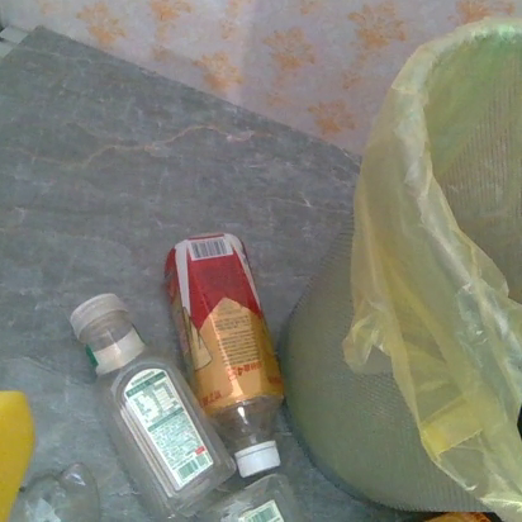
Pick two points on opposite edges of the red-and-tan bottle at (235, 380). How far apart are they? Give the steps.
True span ~ 18.1 cm
Endpoints: (193, 237), (263, 471)
Span in the image = sqrt((263 - 193)**2 + (471 - 237)**2) = 244 px
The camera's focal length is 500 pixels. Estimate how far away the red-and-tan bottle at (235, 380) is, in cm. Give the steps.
Distance = focal length * true span / span in the image = 500 * 18.1 / 244 = 37.1 cm
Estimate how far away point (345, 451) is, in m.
0.341
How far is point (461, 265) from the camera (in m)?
0.175
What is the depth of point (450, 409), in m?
0.196
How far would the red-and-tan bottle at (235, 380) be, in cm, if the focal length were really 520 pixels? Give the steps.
Distance = focal length * true span / span in the image = 520 * 18.1 / 244 = 38.6 cm
